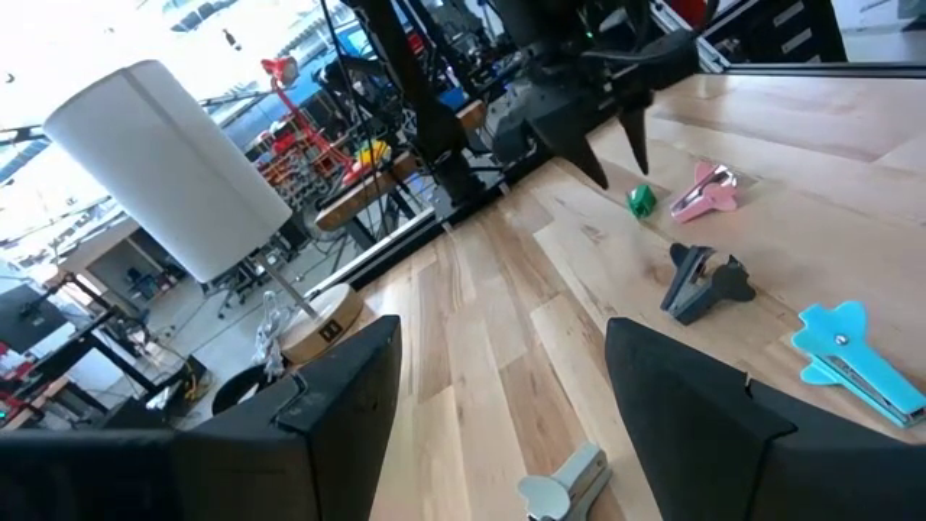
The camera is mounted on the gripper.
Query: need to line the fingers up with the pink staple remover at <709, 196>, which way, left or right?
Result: That's right.
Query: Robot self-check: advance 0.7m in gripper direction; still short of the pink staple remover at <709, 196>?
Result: no
